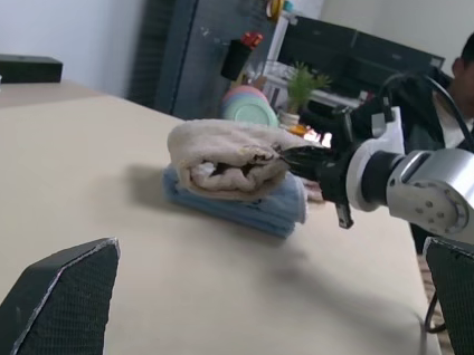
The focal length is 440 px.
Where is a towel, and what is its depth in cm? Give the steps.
Position in the image: (225, 160)
Opposite edges: (170, 153), (288, 167)
Apparent size = √((288 − 170)² + (167 − 153)²) = 119 px
Actual size ≈ 12.1 cm
Distance from the camera = focal length × actual size ÷ apparent size = 440 × 12.1 ÷ 119 = 44.7 cm
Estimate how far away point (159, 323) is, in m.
0.28
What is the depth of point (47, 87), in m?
0.79
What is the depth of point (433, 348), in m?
0.35
